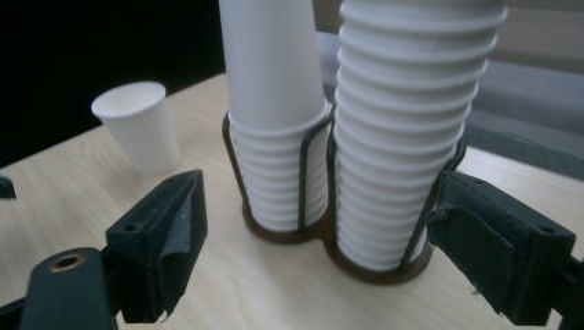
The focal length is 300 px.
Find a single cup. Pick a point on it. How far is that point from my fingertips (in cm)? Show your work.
Where the fingertips would meet: pixel (315, 182), depth ≈ 11.2 cm
Single cup: pixel (138, 124), depth ≈ 35.8 cm
Ahead = object depth − fingertip depth = 35.8 − 11.2 = 24.6 cm
Right of the fingertips ≈ -19.2 cm
Down from the fingertips ≈ -5.5 cm
Straight-line distance = √(ahead² + right² + down²) = √(24.6² + (-19.2)² + (-5.5)²) = 31.7 cm
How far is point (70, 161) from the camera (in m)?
0.46
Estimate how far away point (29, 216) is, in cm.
37.6
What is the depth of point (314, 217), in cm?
31.1
